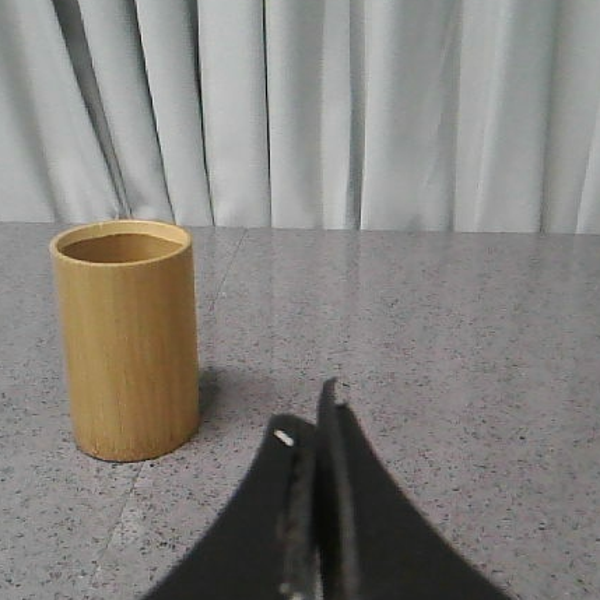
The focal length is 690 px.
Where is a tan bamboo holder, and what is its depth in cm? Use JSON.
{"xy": [123, 272], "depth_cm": 37.9}
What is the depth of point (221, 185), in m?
0.831
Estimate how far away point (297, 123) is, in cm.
79.7
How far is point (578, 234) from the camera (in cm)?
83.0
